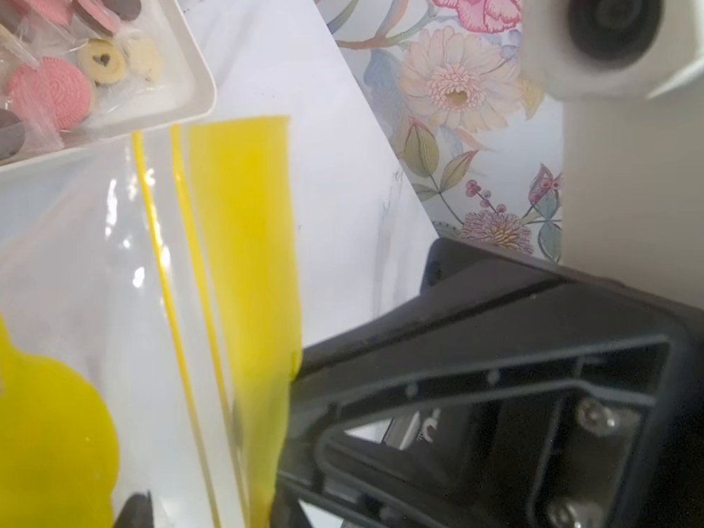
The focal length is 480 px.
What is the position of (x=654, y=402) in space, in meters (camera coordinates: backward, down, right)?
(-0.103, 0.022, 0.050)

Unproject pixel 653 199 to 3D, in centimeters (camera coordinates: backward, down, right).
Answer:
(-11.5, -1.2, 5.6)

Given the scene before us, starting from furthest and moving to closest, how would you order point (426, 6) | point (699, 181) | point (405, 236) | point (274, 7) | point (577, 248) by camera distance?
1. point (426, 6)
2. point (405, 236)
3. point (274, 7)
4. point (577, 248)
5. point (699, 181)

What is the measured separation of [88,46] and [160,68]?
0.062 metres

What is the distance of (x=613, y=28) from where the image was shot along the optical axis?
10.8 cm

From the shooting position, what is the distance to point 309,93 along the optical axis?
1.592 ft

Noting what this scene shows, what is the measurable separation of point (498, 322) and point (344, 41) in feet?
1.972

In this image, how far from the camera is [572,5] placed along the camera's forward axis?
0.111 m

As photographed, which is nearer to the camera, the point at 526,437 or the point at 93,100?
the point at 526,437

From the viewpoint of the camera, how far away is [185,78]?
1.089ft

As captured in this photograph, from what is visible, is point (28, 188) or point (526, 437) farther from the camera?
point (28, 188)

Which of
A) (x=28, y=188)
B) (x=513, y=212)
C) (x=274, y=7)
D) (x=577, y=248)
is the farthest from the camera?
(x=513, y=212)

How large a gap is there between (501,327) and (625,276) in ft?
0.101

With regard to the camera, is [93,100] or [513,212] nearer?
[93,100]

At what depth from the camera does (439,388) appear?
0.108 meters

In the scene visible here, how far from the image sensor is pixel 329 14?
24.86 inches

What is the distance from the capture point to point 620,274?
123mm

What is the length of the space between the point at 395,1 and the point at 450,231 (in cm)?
28.1

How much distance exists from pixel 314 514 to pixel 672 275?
0.287 m

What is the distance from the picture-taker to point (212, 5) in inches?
15.69

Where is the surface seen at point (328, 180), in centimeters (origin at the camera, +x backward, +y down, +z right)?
(-46.7, -7.5, -2.6)

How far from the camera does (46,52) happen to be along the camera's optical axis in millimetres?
224
